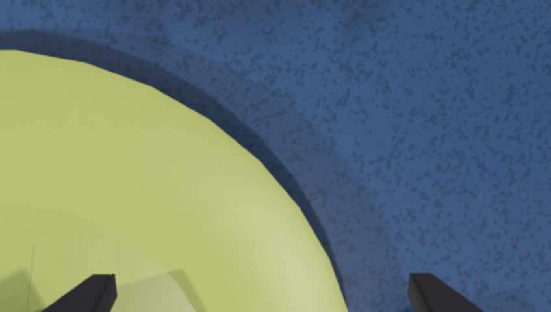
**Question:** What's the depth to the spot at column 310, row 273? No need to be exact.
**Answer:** 0.19 m

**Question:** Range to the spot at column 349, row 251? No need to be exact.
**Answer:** 0.21 m

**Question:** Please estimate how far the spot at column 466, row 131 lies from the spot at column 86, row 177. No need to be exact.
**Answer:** 0.15 m

